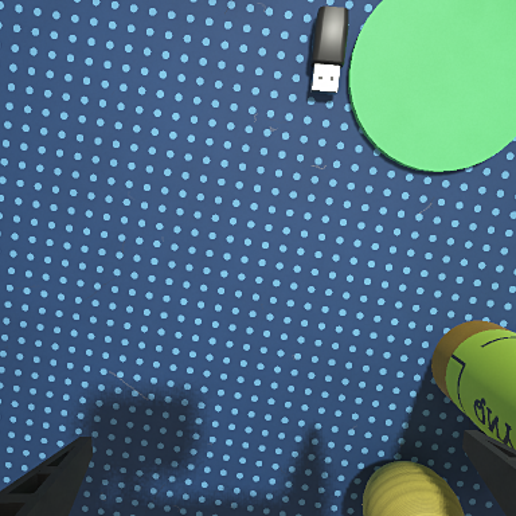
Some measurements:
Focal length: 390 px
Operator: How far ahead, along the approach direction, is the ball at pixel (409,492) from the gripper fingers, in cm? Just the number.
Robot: 6.2
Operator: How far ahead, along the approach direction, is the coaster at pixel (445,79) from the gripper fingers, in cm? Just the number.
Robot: 10.3
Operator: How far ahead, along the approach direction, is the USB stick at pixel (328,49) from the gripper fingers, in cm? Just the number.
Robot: 10.1
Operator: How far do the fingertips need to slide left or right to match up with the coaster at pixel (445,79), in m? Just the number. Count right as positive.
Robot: 0.086
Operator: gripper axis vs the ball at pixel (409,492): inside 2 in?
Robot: no
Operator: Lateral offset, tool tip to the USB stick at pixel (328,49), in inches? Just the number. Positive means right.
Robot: 1.2
